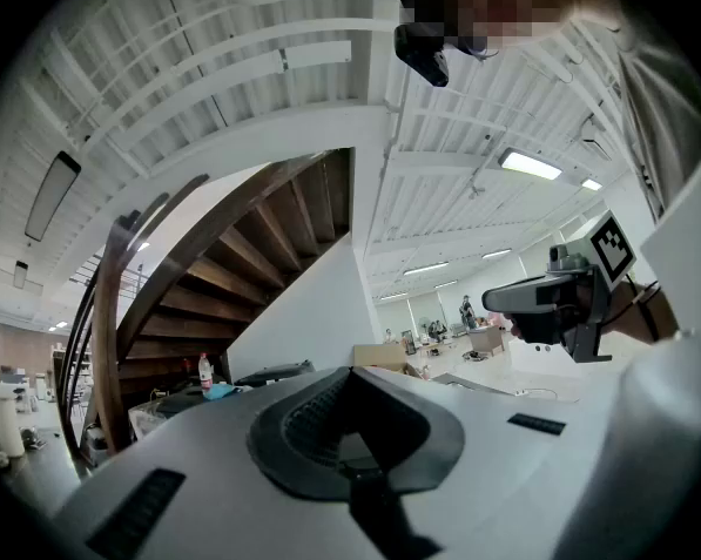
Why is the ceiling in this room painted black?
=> The ceiling is actually white, not black.
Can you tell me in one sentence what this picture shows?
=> It is a wide fisheye view of a bright white indoor workspace with a dark wooden staircase, a black gripper-like part in the foreground, and a handheld device with a square black-and-white marker on the right.
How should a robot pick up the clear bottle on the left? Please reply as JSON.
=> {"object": "clear bottle with a red cap", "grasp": "around the middle of the body, from the side", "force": "gentle, so it doesn't get crushed", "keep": "upright"}
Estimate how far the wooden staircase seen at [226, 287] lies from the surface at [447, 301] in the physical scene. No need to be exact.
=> 20 ft
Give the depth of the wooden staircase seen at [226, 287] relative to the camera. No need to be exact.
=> 4 ft
